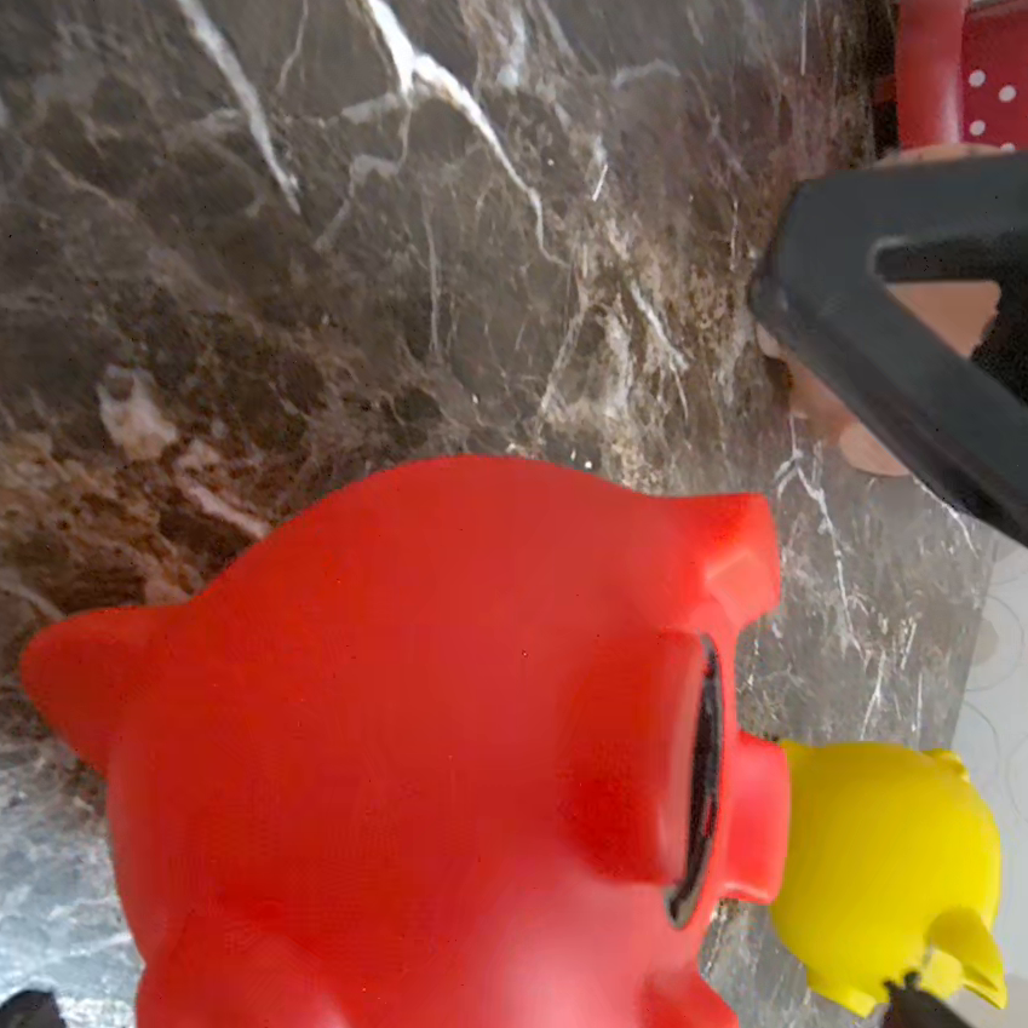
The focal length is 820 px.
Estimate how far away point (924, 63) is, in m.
0.376
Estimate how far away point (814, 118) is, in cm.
35.7
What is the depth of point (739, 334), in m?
0.331
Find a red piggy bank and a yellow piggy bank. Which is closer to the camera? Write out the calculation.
Red piggy bank: at (420, 832), depth ≈ 9.4 cm
Yellow piggy bank: at (886, 856), depth ≈ 37.2 cm
Comparison: 9.4 < 37.2
Closer to the camera: red piggy bank
